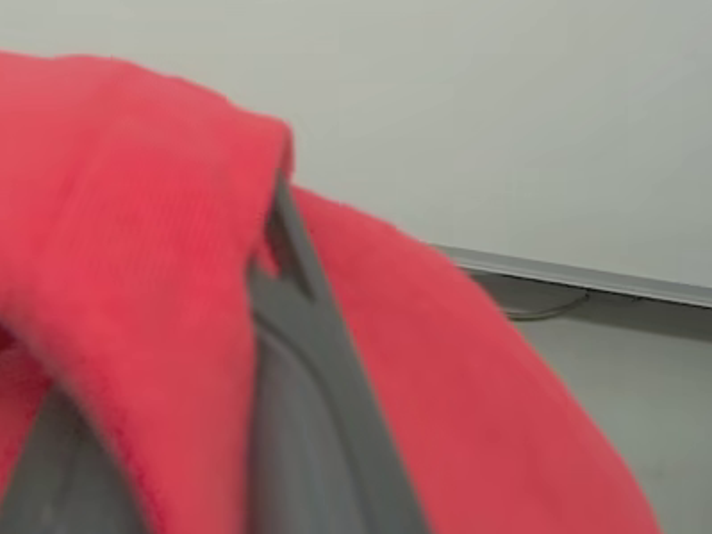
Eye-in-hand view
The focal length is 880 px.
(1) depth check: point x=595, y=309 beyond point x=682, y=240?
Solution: Yes.
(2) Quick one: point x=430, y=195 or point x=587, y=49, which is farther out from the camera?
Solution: Point x=430, y=195.
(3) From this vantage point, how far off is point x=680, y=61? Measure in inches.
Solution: About 23.3 inches.
